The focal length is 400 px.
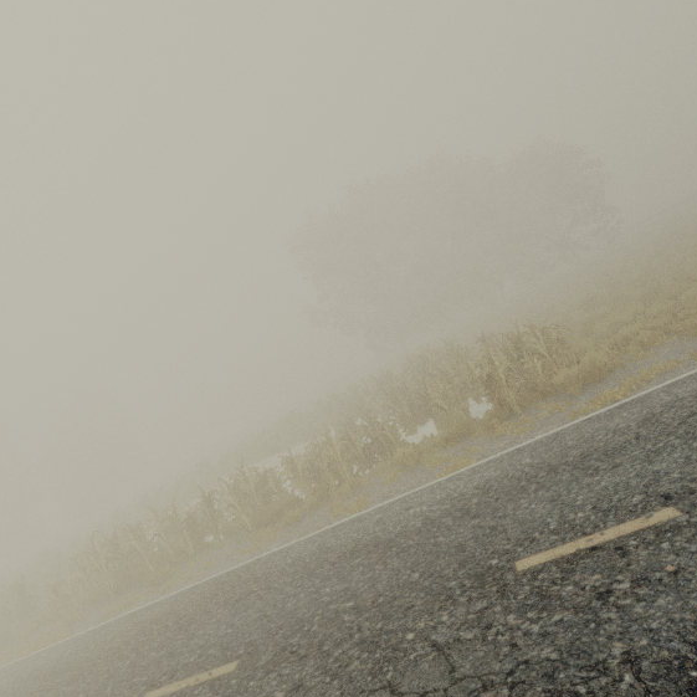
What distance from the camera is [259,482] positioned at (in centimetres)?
1278

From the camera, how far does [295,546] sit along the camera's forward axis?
8811 millimetres

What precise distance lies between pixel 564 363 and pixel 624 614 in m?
8.08

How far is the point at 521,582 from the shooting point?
439 cm

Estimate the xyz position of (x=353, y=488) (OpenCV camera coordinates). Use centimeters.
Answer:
(13, 388, 1098)

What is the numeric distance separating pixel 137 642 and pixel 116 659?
408mm

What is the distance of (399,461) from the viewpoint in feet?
35.2

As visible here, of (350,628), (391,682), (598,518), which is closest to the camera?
(391,682)

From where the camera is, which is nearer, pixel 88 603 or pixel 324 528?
pixel 324 528

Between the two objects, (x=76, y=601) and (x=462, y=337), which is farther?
(x=462, y=337)

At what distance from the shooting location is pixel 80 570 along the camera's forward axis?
539 inches

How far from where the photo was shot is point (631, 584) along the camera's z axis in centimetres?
372

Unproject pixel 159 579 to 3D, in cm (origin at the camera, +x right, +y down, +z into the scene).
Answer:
(-569, 695, 1173)

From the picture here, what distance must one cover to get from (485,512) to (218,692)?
441cm

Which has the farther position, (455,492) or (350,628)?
(455,492)

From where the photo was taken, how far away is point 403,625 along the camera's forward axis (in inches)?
183

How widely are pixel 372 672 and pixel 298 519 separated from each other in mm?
7033

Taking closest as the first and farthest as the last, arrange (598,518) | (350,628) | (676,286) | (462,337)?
1. (598,518)
2. (350,628)
3. (676,286)
4. (462,337)

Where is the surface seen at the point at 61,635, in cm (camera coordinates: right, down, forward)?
(-840, 839, 1129)

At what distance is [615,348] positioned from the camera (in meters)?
10.9
